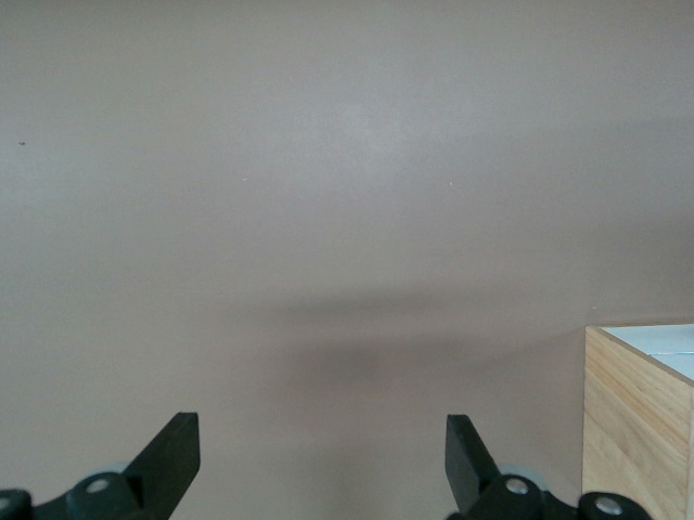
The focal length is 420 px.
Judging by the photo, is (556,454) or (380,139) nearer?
(380,139)

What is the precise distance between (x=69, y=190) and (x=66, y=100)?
120mm

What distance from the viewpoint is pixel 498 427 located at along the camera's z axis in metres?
0.60

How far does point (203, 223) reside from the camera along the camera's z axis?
1.892ft

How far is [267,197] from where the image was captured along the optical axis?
22.25 inches

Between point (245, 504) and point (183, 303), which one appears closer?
point (183, 303)

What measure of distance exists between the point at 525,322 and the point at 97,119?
0.64 metres

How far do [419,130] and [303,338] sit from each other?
322 millimetres

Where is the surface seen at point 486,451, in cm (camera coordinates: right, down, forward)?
(4.0, 5.5, 12.3)

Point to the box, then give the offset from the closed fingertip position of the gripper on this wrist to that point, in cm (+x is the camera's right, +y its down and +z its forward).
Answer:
(635, 416), offset (33.1, 10.8, 30.3)

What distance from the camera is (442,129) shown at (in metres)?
0.54

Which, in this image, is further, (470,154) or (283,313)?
(283,313)

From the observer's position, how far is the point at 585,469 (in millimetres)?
593

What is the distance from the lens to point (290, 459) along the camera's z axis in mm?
624

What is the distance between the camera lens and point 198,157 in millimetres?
562

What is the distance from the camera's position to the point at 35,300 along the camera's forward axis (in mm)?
609

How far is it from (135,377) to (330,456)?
0.31 metres

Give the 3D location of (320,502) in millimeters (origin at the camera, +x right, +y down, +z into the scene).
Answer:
(-45, 360, 632)
